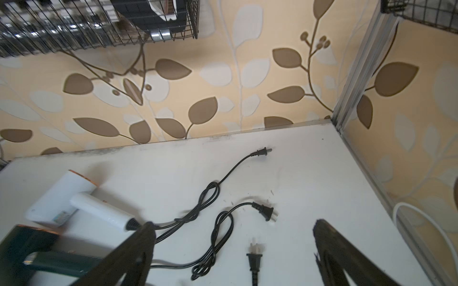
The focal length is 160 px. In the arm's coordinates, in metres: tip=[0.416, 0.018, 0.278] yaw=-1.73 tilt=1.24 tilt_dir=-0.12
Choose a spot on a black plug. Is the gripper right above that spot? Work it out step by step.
Black plug: at (253, 257)
Where the gripper would land: (252, 283)
Offset right in the image ≈ 0.006 m
Offset up in the image ≈ 0.034 m
Image right, in the arm's axes = (cos(yaw), sin(yaw)) = (cos(-1.73), sin(-1.73)) = (-0.159, -0.987)
Image up, in the arm's axes = (-sin(yaw), cos(yaw)) = (0.987, -0.159)
Move = offset right · image right + offset up · image up = 0.006 · (-0.159, -0.987) + 0.034 · (0.987, -0.159) = (0.033, -0.011) m
New position = tip + move = (0.416, 0.018) + (0.033, -0.011) = (0.449, 0.007) m
Length of the move = √(0.033² + (-0.011)²) = 0.035 m
Lined up (within 0.02 m)? 0.035 ≥ 0.02, so no
